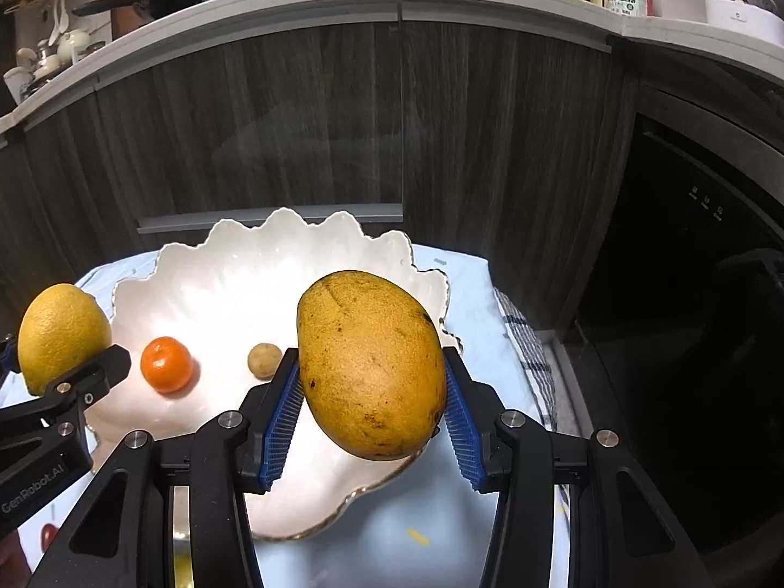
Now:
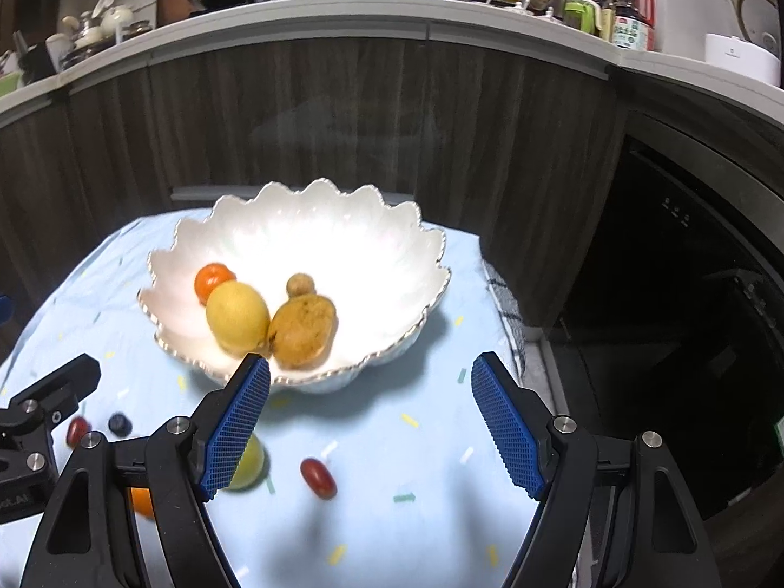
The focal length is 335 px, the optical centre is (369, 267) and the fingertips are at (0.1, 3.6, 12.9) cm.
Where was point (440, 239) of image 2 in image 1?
[442, 284]
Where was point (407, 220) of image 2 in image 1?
[396, 255]
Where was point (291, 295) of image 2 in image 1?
[256, 375]
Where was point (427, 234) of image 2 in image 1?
[424, 276]
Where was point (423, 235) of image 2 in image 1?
[420, 277]
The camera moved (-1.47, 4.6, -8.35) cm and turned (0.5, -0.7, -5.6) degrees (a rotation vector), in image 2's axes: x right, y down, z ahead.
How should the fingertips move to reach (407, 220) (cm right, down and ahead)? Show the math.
In image 1: (396, 255)
Lens distortion: small
With the camera's turn undone = (396, 255) rotated by (-0.5, 0.7, 5.6) degrees = (401, 261)
Shift in y = 261 - 220 = 41 px
Pixels from centre = 261 - 267 = -6 px
Depth = (focal length · move down - pixels from centre · move ahead) / shift = (335 · 4.6 - (-6) · (-8.35)) / 41 = (1541 - 50.1) / 41 = 1490.9 / 41 = 36.4 cm
Right of the camera = (x - centre x) · depth / focal length = (407 - 369) · 36.4 / 335 = 4.1 cm
Down from the camera = (y - centre y) · depth / focal length = (220 - 267) · 36.4 / 335 = -5.1 cm
Offset = (right, down, depth) - fingertips = (4.1, -5.1, 36.4) - (0.1, 3.6, 12.9) = (4.0, -8.7, 23.5) cm
Is that point where the fingertips would close? no
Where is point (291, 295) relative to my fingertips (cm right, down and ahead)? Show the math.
In image 1: (256, 375)
Lens distortion: too large to triangulate
Depth ≈ 31.5 cm
Right of the camera ≈ -7.5 cm
Down from the camera ≈ 2.6 cm
Offset = (right, down, depth) - fingertips = (-7.5, 2.6, 31.5) - (0.1, 3.6, 12.9) = (-7.6, -1.0, 18.6) cm
Is that point where the fingertips would close? no
